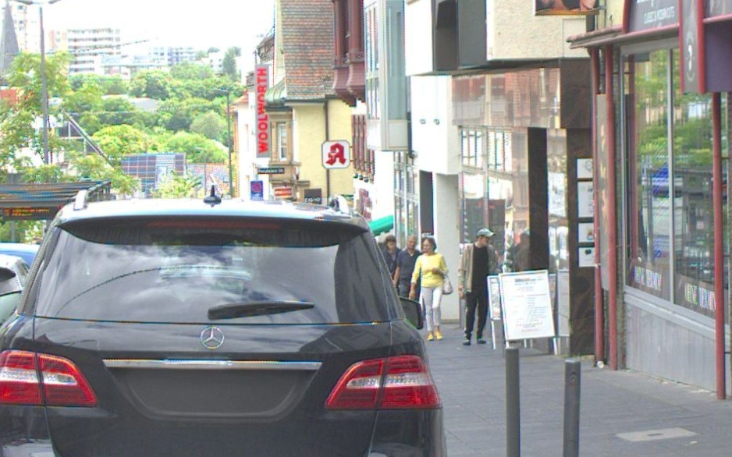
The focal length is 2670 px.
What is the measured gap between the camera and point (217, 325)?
999 cm

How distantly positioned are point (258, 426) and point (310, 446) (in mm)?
209

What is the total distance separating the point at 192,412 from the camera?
10.1 metres

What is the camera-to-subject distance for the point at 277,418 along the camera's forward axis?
10234mm

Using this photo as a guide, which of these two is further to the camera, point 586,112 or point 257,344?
point 586,112

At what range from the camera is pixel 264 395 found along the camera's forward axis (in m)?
10.1

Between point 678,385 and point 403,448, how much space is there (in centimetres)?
1559

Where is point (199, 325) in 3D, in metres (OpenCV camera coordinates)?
(-0.63, 0.36, 10.03)

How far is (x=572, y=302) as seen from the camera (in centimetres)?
3446

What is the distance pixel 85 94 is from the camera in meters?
69.9

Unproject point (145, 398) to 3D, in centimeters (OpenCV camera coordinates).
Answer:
(-83, 64, 1011)

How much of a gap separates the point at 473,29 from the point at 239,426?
27.4 metres

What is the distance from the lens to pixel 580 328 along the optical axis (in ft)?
113

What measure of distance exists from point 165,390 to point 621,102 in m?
20.2

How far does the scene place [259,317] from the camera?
398 inches

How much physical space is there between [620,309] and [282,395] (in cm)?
1988

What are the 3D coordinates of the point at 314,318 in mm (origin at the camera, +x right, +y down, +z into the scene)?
(-194, 338, 10120)

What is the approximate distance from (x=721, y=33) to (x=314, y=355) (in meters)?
12.5

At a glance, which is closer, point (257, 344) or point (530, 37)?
point (257, 344)

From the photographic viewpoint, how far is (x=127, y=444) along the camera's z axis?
1012 centimetres
